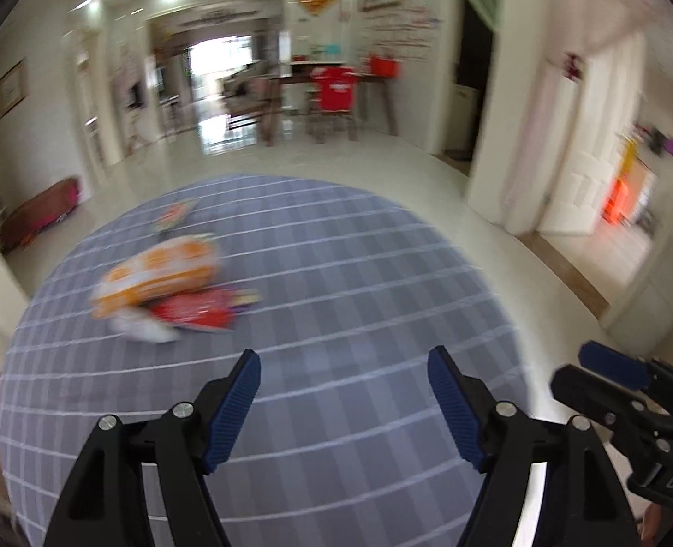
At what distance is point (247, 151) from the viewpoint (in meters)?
2.404

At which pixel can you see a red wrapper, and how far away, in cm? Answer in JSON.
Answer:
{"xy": [193, 310], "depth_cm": 19.1}

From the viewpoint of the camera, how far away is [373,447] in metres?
0.131

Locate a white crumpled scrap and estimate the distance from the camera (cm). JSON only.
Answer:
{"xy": [146, 332], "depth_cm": 17.0}

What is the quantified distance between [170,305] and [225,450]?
15.8 cm

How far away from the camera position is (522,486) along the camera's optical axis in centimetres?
4.0

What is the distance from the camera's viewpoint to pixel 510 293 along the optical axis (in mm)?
1122

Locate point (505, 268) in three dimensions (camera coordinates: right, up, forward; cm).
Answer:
(84.4, 2.6, 124.5)

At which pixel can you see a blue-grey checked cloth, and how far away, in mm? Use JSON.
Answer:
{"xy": [363, 266], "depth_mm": 233}

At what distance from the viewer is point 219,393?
0.080 meters

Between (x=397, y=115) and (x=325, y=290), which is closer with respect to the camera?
(x=325, y=290)

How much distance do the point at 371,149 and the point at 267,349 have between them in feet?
8.331

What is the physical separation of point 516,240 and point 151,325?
1.756 m

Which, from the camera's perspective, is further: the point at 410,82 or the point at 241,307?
the point at 410,82

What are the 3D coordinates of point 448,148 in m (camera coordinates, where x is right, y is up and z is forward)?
(1.127, 1.268, 2.526)

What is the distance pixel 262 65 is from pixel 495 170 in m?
3.617

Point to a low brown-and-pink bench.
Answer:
(40, 211)

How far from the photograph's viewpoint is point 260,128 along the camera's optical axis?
111.08 inches

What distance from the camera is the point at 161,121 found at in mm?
3046

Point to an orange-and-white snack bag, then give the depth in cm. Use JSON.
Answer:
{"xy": [156, 271], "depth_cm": 18.7}

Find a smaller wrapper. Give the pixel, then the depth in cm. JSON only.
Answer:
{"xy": [174, 213], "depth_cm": 29.3}

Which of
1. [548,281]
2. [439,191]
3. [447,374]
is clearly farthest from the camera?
[439,191]

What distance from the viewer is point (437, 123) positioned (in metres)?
2.288
